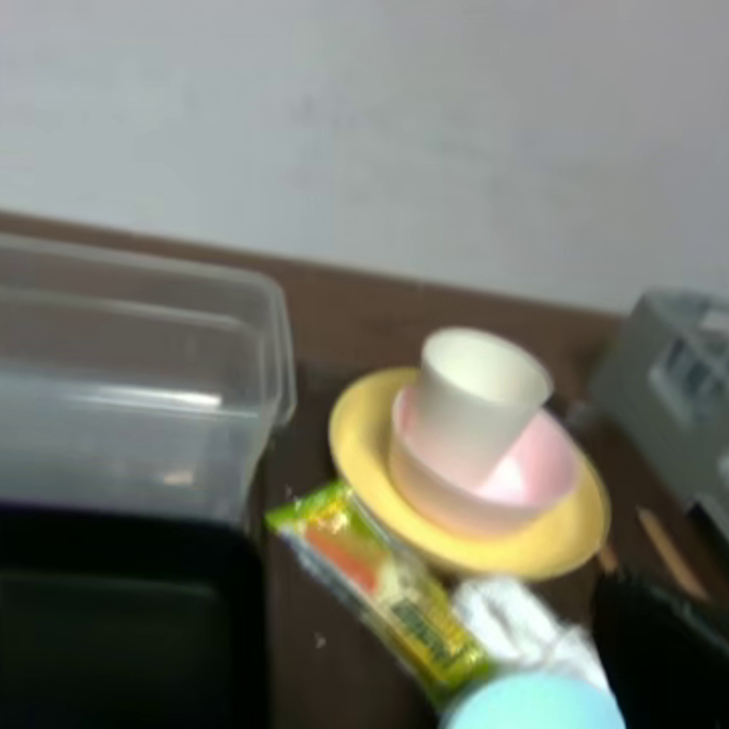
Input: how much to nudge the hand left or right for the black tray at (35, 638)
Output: 3.5 cm left, approximately.
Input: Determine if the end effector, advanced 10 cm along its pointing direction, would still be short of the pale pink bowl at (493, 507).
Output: yes
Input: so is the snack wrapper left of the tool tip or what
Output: no
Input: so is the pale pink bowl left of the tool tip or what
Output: no
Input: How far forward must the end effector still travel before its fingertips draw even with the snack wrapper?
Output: Around 19.9 cm forward.
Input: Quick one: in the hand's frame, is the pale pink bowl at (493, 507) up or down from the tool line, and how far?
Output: Move 16.0 cm down.
